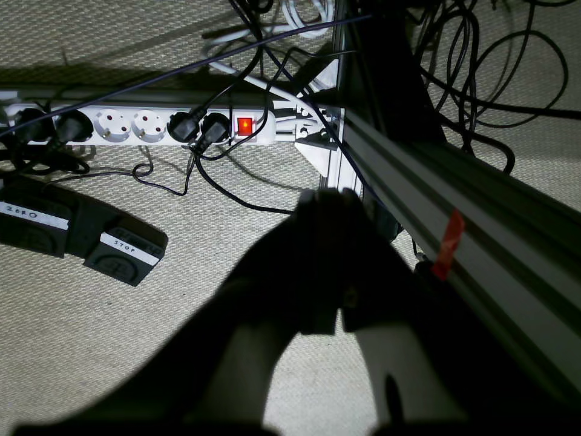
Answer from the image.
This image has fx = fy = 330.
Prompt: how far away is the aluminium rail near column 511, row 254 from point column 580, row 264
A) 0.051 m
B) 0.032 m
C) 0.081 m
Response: B

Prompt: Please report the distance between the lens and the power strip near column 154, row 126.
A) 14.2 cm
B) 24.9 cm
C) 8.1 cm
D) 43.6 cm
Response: D

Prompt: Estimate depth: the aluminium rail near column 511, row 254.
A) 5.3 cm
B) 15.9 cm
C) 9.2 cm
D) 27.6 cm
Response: B

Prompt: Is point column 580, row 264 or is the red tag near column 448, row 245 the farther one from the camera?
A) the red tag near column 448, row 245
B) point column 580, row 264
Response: A

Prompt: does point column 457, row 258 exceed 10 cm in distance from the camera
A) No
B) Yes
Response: B

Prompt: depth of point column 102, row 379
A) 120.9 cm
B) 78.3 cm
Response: B

